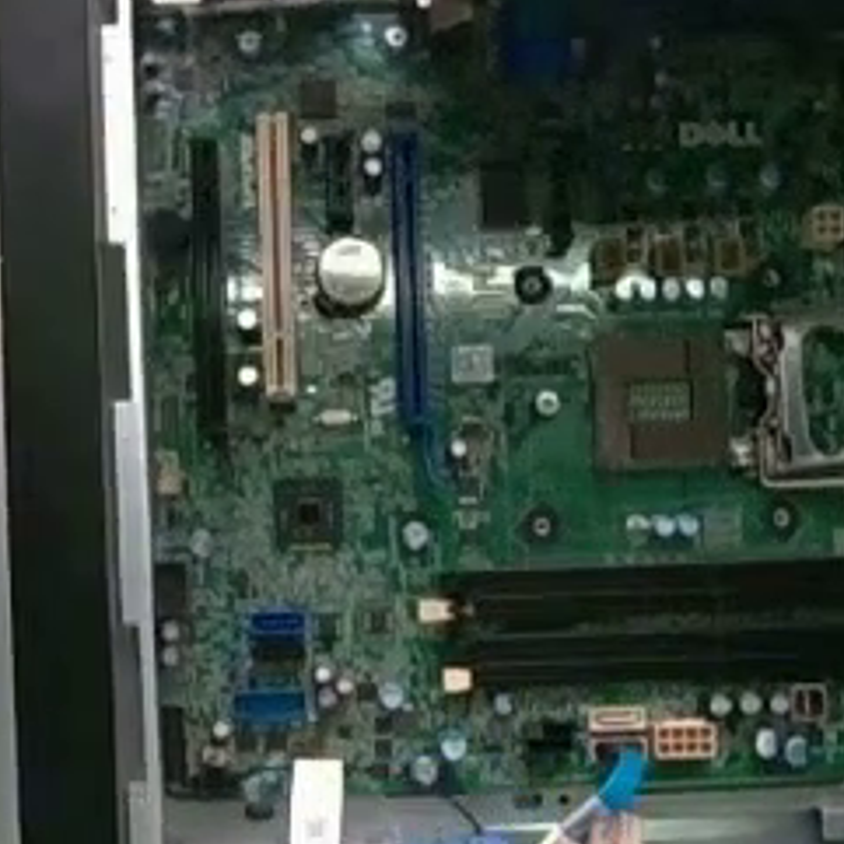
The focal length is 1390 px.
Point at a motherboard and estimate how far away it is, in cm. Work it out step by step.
Pixel: (569, 390)
Edges: (559, 86), (579, 782)
Size in the image = sqrt((579 - 559)^2 + (782 - 86)^2) = 696 px
Actual size ≈ 21.6 cm
Distance = focal length * actual size / size in the image = 1390 * 21.6 / 696 = 43.1 cm
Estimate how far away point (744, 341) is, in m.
0.428
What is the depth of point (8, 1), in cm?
27.0
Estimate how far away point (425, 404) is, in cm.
41.9
